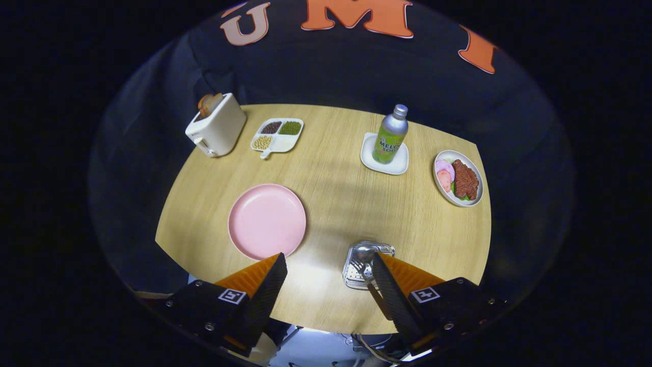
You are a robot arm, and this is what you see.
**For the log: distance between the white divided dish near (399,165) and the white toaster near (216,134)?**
about 52.9 centimetres

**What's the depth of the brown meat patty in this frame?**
about 35.0 centimetres

